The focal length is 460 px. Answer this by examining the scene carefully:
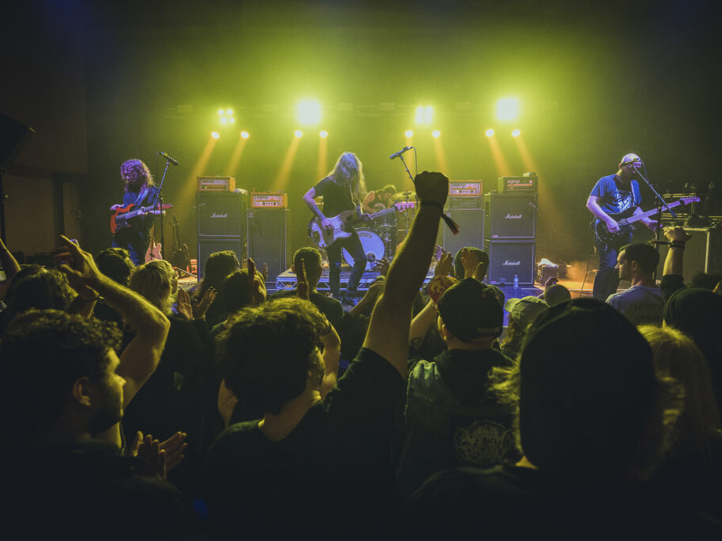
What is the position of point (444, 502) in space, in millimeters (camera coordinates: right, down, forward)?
(116, 322, 630)

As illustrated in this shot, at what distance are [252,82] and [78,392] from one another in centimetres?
832

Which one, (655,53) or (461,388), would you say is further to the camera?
(655,53)

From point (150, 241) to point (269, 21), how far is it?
4054 millimetres

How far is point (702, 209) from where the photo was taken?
253 inches

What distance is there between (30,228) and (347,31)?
21.8ft

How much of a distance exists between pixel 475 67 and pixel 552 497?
8521mm

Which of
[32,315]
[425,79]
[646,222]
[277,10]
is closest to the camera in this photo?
[32,315]

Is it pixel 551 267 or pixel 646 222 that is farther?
pixel 551 267

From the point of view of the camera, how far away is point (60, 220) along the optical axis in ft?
30.6

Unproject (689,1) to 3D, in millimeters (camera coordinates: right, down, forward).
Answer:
(4613, -3780, 6322)

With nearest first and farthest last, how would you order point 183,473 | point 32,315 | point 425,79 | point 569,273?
point 32,315 < point 183,473 < point 425,79 < point 569,273

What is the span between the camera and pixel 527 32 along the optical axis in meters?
7.30

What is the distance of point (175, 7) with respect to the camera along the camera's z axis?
6.47 meters

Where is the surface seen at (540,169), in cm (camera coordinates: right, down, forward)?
(443, -249, 1117)

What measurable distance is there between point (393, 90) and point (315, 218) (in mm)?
3472

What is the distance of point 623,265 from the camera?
2908mm

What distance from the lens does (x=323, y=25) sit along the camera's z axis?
23.9 ft

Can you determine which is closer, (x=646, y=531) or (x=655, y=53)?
(x=646, y=531)

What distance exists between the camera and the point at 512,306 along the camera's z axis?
208 centimetres

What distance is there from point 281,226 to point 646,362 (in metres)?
7.57

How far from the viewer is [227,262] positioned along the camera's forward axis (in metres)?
2.94

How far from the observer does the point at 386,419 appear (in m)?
0.79
